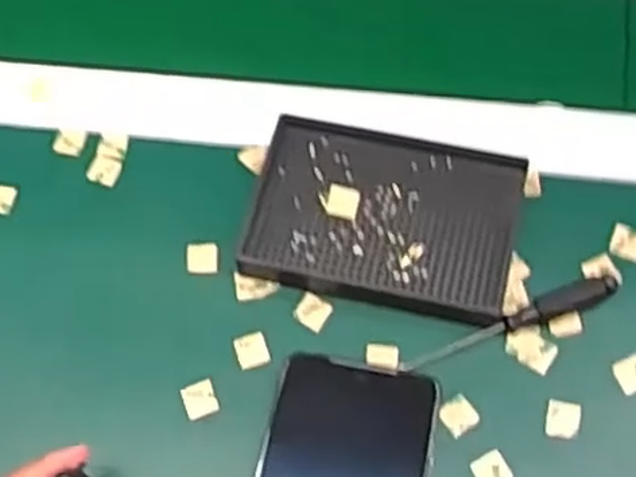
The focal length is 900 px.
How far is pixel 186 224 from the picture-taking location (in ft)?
1.599

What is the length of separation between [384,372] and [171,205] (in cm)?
15.3

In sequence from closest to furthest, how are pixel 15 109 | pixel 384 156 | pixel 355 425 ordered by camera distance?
pixel 355 425 < pixel 384 156 < pixel 15 109

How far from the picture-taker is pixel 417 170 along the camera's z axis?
0.475m

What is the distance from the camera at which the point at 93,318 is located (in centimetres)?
47.5

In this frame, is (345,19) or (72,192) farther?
(345,19)

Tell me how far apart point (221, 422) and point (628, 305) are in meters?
0.212

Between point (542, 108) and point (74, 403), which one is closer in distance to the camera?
point (74, 403)

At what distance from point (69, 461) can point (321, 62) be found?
1.006ft

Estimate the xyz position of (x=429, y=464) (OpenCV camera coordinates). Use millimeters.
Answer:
(52, 105, 418)

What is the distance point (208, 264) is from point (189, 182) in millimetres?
52

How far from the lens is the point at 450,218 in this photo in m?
0.463

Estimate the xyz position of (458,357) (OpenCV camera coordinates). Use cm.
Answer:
(7.0, 5.9, 44.4)

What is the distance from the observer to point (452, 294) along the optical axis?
0.446m

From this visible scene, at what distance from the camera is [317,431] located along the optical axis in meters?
0.427

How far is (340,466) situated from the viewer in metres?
0.422

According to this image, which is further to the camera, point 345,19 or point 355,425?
point 345,19

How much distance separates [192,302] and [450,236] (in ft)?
0.456

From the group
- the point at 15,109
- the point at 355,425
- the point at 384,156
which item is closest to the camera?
the point at 355,425

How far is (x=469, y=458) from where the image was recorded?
42.4 centimetres

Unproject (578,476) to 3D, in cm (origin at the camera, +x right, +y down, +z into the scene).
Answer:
(12.3, 11.3, 42.3)

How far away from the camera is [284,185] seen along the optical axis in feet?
1.564

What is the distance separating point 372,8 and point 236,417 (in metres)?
0.276
